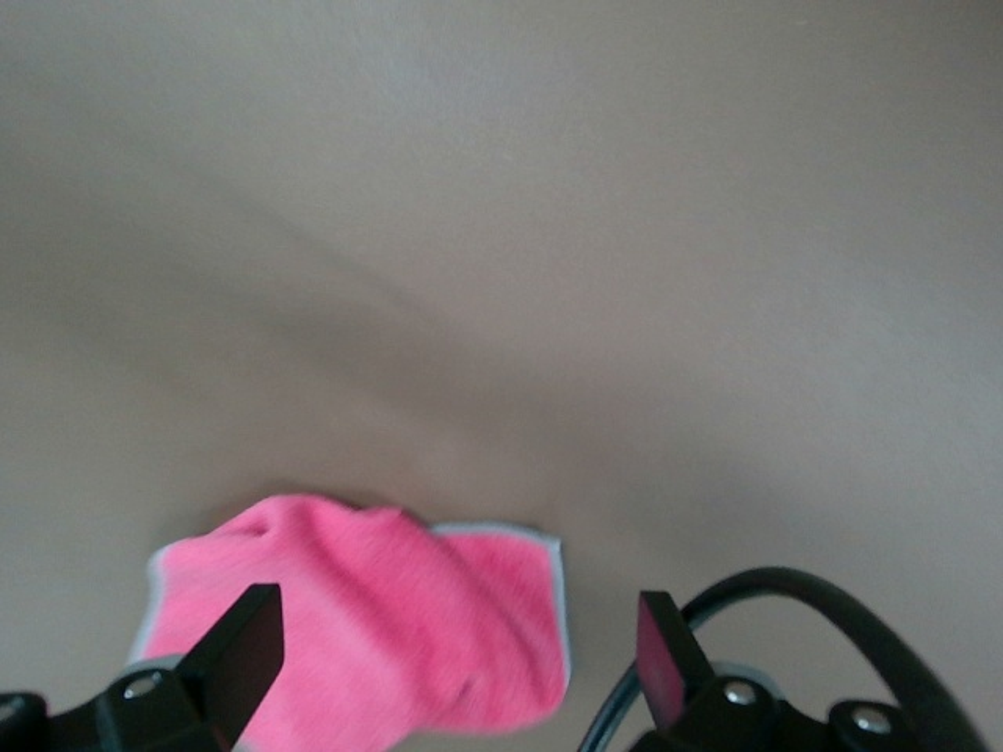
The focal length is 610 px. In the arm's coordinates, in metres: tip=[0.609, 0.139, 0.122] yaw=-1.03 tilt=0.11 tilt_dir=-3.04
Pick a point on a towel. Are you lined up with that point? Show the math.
Towel: at (423, 627)
Going straight down, the gripper lands at: (492, 447)
Gap right in the picture ≈ -0.032 m
Gap up in the picture ≈ -0.083 m
Picture right, in the arm's axes = (cos(yaw), sin(yaw)) = (cos(-1.03), sin(-1.03)) = (0.515, -0.857)
Picture up, in the arm's axes = (-sin(yaw), cos(yaw)) = (0.857, 0.515)
Move = gap right × picture right + gap up × picture up = -0.032 × (0.515, -0.857) + (-0.083) × (0.857, 0.515) = (-0.088, -0.015) m
Goal = tip + move = (0.609, 0.139) + (-0.088, -0.015) = (0.521, 0.124) m
Distance to move = √((-0.088)² + (-0.015)²) = 0.089 m
Lined up (within 0.02 m)? 0.089 ≥ 0.02, so no
